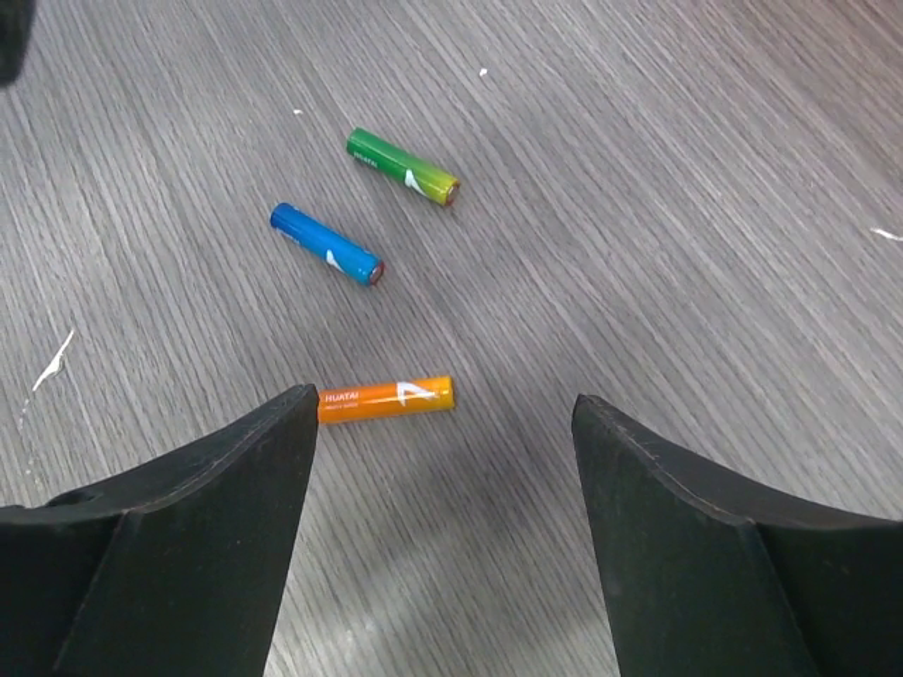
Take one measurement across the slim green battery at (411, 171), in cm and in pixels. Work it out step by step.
Real size ≈ 4.4 cm
Opposite edges: (348, 137), (455, 195)
Size in pixels = √((455 - 348)² + (195 - 137)²) = 122 px
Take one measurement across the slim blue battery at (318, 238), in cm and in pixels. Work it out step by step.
Real size ≈ 4.4 cm
Opposite edges: (272, 211), (378, 275)
Size in pixels = √((378 - 272)² + (275 - 211)²) = 124 px
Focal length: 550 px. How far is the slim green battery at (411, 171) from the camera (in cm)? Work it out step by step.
Distance = focal length × real size / size in pixels = 550 × 4.4 / 122 = 19.8 cm
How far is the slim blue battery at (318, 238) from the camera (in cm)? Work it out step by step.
Distance = focal length × real size / size in pixels = 550 × 4.4 / 124 = 19.5 cm
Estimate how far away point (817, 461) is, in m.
0.16
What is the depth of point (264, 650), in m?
0.11
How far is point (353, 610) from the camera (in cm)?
16.0
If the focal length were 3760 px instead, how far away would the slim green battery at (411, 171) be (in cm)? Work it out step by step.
Distance = focal length × real size / size in pixels = 3760 × 4.4 / 122 = 135.6 cm
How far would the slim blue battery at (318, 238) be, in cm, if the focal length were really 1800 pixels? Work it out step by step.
Distance = focal length × real size / size in pixels = 1800 × 4.4 / 124 = 63.9 cm
